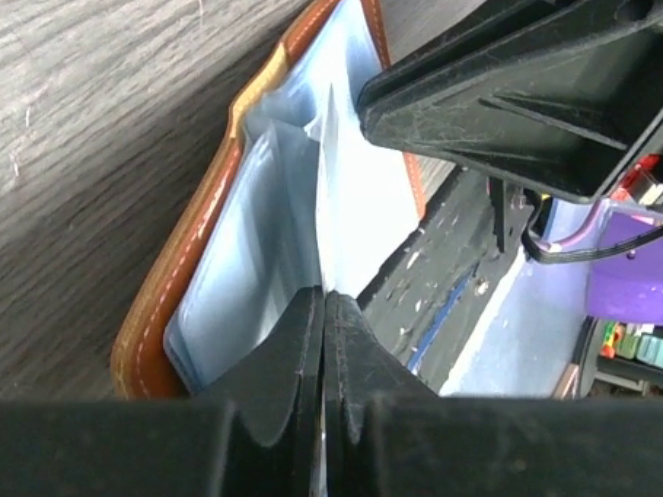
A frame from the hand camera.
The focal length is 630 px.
Would the point at [458, 343] be more than 50 centimeters from the camera in this shot? nope
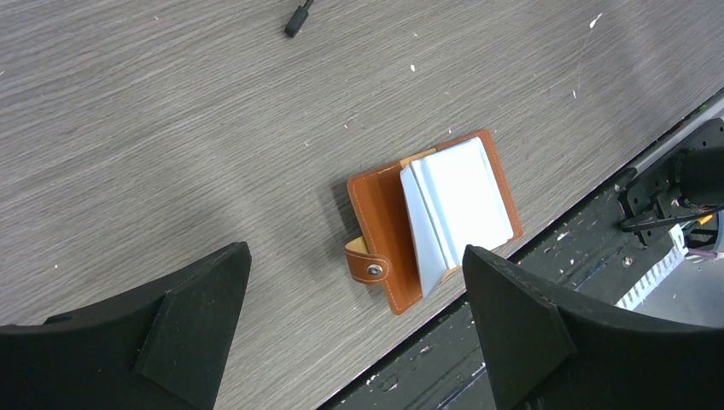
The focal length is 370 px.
Would the point at [259, 67] be more than 20 centimeters from the camera in this shot? yep
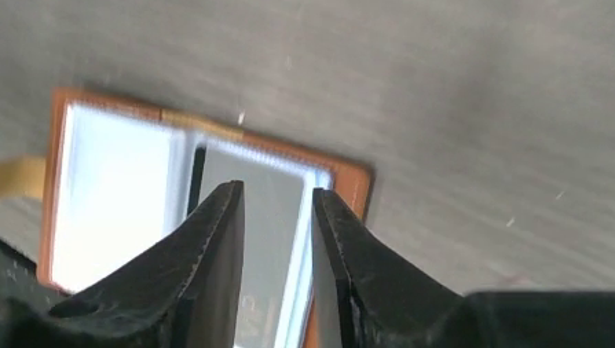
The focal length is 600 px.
Would the point at [55, 244] be more than 20 centimeters from the camera in this shot? yep
